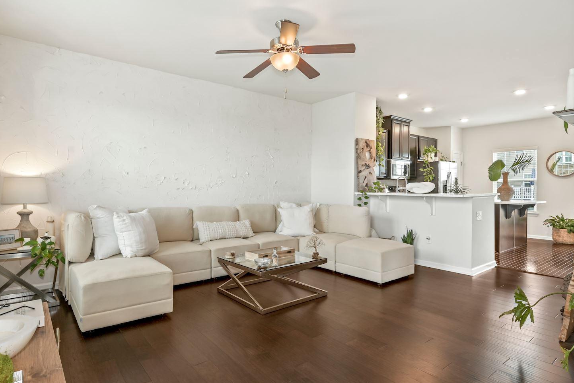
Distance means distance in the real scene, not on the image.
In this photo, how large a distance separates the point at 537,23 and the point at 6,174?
17.9ft

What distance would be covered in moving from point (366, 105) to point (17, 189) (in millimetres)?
4855

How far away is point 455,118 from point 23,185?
7.86m

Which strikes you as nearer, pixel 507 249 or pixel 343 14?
pixel 343 14

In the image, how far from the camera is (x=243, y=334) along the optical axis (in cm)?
259

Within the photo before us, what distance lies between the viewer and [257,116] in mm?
5492

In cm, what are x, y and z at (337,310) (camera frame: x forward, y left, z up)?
(312, -47, -110)

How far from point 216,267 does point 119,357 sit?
5.97 ft

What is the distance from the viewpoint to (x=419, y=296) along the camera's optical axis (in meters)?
3.52

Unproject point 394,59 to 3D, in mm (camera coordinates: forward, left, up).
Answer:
(4072, -1281, 1589)

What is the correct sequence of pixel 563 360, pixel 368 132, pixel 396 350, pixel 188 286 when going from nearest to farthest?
1. pixel 563 360
2. pixel 396 350
3. pixel 188 286
4. pixel 368 132

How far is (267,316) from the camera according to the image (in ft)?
9.74

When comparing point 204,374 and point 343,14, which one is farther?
point 343,14

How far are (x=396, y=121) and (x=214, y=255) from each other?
4.81 meters

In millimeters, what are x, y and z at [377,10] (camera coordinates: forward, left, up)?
(2950, -782, 1581)

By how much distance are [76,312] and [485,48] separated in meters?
4.84

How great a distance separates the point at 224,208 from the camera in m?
4.82

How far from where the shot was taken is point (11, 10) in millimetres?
2907

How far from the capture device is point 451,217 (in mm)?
4564

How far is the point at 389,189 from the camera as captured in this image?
23.4ft

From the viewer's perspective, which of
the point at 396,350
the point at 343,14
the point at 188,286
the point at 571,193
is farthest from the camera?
the point at 571,193

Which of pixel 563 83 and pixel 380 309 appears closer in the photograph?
pixel 380 309

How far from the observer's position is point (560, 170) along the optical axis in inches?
290
